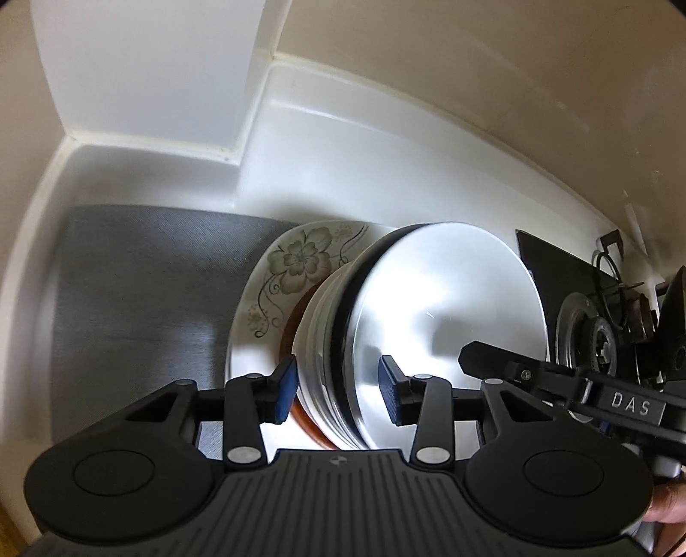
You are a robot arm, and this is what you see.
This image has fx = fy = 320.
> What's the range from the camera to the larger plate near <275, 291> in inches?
8.3 inches.
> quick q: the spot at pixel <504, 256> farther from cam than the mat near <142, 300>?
No.
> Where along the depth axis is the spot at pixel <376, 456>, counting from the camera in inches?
2.4 inches.
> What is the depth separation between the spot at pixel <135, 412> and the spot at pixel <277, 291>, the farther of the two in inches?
5.7 inches.
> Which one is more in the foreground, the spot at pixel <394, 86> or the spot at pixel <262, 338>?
The spot at pixel <262, 338>.
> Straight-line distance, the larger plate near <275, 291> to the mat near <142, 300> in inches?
3.9 inches.
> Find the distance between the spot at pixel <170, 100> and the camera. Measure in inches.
6.7 inches.
